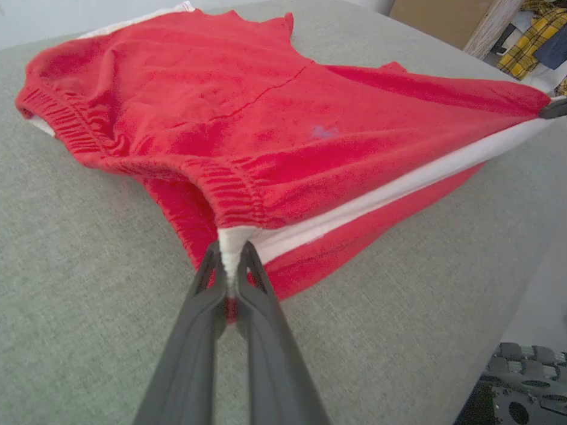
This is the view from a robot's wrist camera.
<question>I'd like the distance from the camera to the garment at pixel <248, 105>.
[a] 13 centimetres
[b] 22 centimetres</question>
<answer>[b]</answer>
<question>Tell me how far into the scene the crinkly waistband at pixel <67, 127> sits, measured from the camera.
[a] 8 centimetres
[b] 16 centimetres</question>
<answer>[b]</answer>
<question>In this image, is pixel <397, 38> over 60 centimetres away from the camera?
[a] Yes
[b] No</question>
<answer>[b]</answer>
